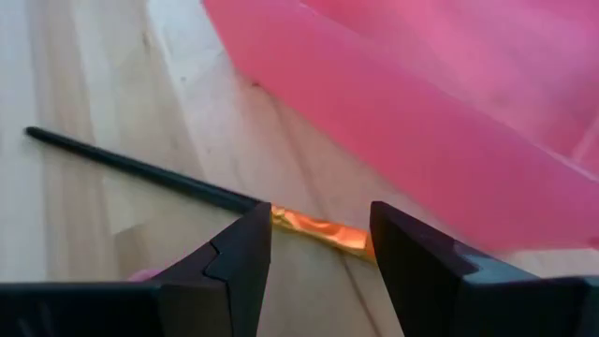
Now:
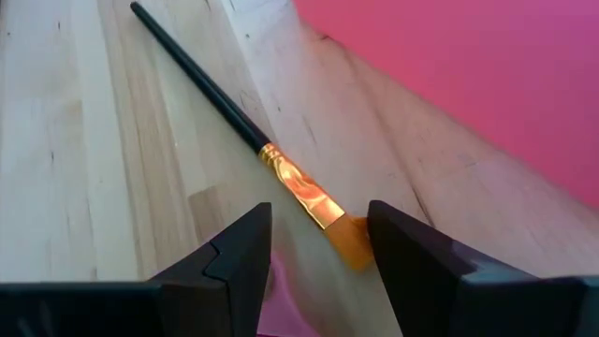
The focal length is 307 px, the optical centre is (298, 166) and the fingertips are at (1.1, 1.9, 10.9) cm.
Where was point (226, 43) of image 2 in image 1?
[162, 85]
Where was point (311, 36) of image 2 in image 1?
[242, 83]
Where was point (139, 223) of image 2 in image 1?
[57, 263]
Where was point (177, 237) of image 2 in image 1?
[96, 273]
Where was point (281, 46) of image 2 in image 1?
[214, 90]
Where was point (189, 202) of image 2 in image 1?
[114, 239]
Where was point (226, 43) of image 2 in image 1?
[161, 85]
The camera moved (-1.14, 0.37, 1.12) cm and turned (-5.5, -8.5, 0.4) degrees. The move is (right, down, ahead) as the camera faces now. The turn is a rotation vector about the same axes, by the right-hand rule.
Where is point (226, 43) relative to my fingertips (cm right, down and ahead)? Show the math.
In image 1: (162, 85)
Lens distortion: small
Without the rotation = (162, 85) rotated by (5.5, 8.5, -0.4) degrees = (210, 59)
Shift in x = 210 - 226 = -16 px
Pixels from centre = 210 - 298 = -88 px
Depth = (focal length · move right - pixels from centre · move ahead) / shift = (307 · (-1.14) - (-88) · 1.12) / (-16) = (-349.98 - (-98.56)) / (-16) = -251.42 / (-16) = 15.7 cm
Right of the camera = (x - centre x) · depth / focal length = (226 - 298) · 15.7 / 307 = -3.7 cm
Down from the camera = (y - centre y) · depth / focal length = (43 - 166) · 15.7 / 307 = -6.3 cm
Offset = (right, down, depth) - fingertips = (-3.7, -6.3, 15.7) - (1.1, 1.9, 10.9) = (-4.8, -8.2, 4.8) cm
If I closed now, would that point be between the fingertips? no
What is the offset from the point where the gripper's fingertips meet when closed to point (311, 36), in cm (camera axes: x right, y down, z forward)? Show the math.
In image 1: (242, 83)
Lens distortion: small
Without the rotation = (242, 83) rotated by (5.5, 8.5, -0.4) degrees = (286, 52)
Shift in x = 286 - 311 = -25 px
Pixels from centre = 286 - 298 = -12 px
Depth = (focal length · move right - pixels from centre · move ahead) / shift = (307 · (-1.14) - (-12) · 1.12) / (-25) = (-349.98 - (-13.44)) / (-25) = -336.54 / (-25) = 13.5 cm
Right of the camera = (x - centre x) · depth / focal length = (311 - 298) · 13.5 / 307 = 0.6 cm
Down from the camera = (y - centre y) · depth / focal length = (36 - 166) · 13.5 / 307 = -5.7 cm
Offset = (right, down, depth) - fingertips = (0.6, -5.7, 13.5) - (1.1, 1.9, 10.9) = (-0.5, -7.6, 2.6) cm
If I closed now, would that point be between the fingertips? no
